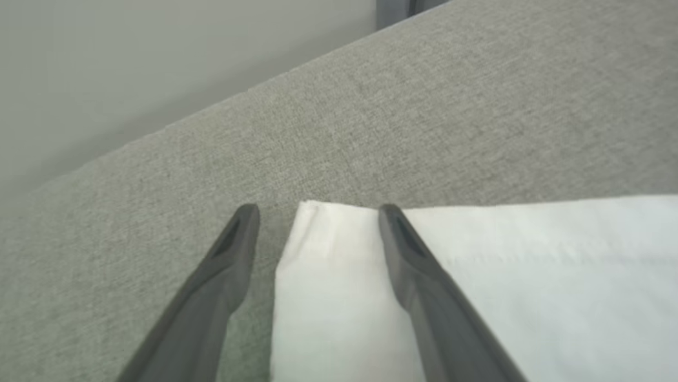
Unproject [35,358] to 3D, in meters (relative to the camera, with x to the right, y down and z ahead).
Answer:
(-0.100, 0.055, 0.096)

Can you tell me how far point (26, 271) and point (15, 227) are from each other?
28 mm

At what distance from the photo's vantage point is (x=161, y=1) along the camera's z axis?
1.022ft

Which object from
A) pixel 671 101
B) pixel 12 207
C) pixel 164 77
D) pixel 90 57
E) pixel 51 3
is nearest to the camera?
pixel 671 101

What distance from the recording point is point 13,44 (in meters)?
0.294

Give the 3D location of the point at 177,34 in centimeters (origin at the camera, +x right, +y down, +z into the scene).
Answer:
(-18.2, -17.6, 34.6)

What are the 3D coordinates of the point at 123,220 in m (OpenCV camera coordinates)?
(-0.081, 0.011, 0.116)

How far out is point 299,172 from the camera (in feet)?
0.378

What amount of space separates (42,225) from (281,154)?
0.105 m

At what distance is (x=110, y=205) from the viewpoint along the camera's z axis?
12.1 cm

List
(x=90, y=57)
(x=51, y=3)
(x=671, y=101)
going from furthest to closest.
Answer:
1. (x=90, y=57)
2. (x=51, y=3)
3. (x=671, y=101)

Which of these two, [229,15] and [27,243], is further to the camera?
[229,15]

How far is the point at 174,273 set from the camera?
0.101 metres

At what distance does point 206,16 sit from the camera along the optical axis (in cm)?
34.0

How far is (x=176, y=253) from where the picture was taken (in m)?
0.105

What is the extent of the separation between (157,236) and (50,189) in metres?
0.073

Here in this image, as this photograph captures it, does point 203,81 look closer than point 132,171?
No

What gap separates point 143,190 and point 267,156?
2.03 inches

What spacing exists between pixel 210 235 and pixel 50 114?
0.427m

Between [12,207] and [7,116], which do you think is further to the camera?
[7,116]

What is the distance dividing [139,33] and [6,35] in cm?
12.3

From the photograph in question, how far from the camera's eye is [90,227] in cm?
11.7

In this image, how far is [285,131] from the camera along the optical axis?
12.6 cm
